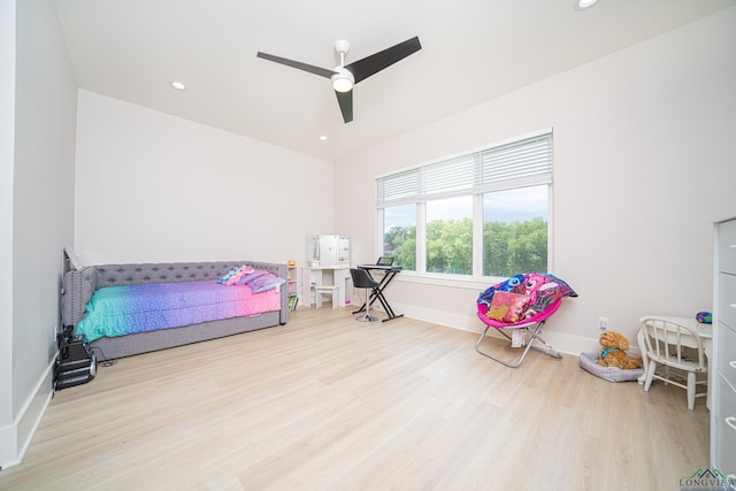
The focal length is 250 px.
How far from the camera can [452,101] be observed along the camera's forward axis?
10.2ft

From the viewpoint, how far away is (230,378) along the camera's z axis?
204 centimetres

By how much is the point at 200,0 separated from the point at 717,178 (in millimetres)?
4156

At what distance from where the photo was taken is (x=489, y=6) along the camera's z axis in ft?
6.18

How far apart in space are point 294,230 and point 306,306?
1.47 m

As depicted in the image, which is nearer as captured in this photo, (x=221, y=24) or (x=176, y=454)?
(x=176, y=454)

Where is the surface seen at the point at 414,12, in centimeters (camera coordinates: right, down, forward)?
(36, -181, 193)

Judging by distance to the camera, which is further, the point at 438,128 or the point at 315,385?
the point at 438,128

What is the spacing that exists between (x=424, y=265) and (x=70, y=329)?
12.7ft

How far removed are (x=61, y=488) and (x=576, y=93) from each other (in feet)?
14.9

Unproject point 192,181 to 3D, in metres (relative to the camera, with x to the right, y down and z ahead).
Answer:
(-2.63, -0.96, 3.74)

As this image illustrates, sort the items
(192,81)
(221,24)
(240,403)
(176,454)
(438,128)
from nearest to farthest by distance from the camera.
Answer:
(176,454)
(240,403)
(221,24)
(192,81)
(438,128)

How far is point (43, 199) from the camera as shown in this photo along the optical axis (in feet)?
5.83

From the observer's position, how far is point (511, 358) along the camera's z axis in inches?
97.0

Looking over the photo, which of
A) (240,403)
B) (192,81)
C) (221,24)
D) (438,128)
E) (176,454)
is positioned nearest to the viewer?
(176,454)

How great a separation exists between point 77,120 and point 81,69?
0.63 m

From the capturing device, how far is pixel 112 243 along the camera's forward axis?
10.4 feet

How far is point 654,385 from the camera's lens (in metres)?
1.97

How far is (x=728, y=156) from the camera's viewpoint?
6.23 feet

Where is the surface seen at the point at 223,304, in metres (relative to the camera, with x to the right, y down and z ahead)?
(-1.73, 0.70, 2.99)

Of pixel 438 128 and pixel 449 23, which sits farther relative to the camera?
pixel 438 128

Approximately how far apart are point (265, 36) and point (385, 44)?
3.47ft

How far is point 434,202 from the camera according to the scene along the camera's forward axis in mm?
3824
